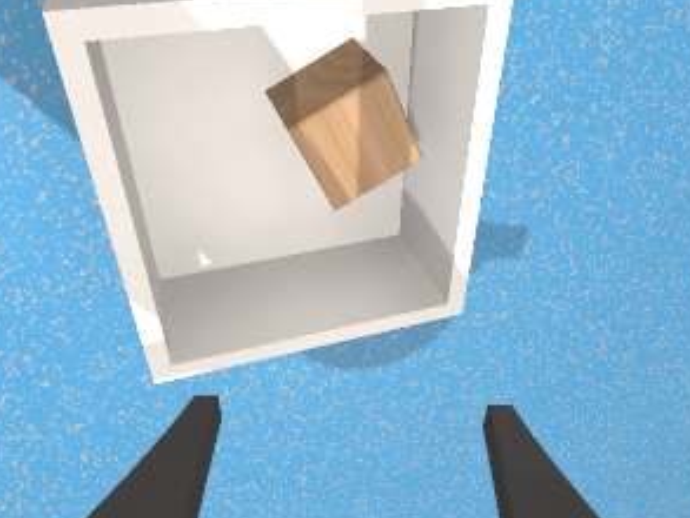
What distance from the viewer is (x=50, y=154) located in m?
0.187

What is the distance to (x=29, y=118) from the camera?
0.179 metres

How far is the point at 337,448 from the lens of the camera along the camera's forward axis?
0.323 metres

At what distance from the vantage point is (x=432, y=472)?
36.8 centimetres

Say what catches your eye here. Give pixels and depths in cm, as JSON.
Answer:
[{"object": "cube", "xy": [347, 123], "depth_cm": 17.3}, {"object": "tray", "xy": [236, 158], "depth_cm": 20.4}]

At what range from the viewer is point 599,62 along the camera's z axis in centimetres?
23.2

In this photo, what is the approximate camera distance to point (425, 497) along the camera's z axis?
384 millimetres

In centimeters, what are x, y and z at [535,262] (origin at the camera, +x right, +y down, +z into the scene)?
(9.1, 0.3, 28.6)

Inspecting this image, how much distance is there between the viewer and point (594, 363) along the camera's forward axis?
354 mm

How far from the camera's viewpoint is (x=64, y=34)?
0.126 metres

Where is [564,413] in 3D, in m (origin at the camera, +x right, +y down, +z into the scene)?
(0.139, 0.099, 0.376)
